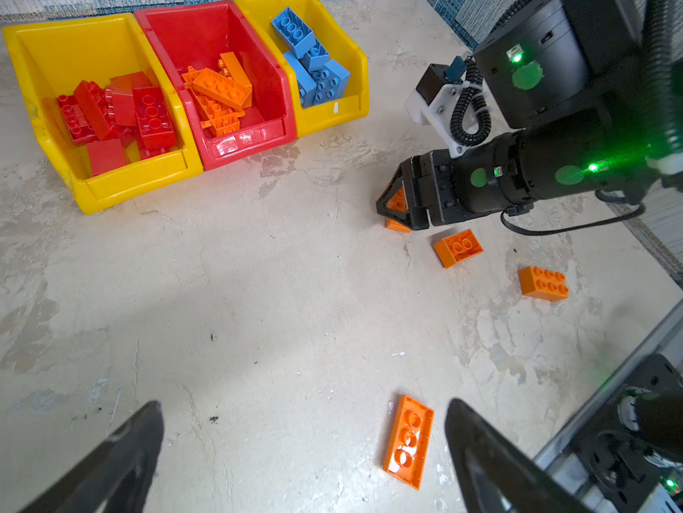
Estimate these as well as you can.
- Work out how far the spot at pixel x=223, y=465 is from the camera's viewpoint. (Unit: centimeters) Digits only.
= 23.1
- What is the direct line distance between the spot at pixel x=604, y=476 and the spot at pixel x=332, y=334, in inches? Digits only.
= 11.9
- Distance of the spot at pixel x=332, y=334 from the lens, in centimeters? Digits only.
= 30.1
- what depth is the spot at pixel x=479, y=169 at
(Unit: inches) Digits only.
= 10.4
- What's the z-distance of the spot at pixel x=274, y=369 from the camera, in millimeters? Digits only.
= 270
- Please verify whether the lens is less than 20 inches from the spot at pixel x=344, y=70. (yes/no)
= Yes.
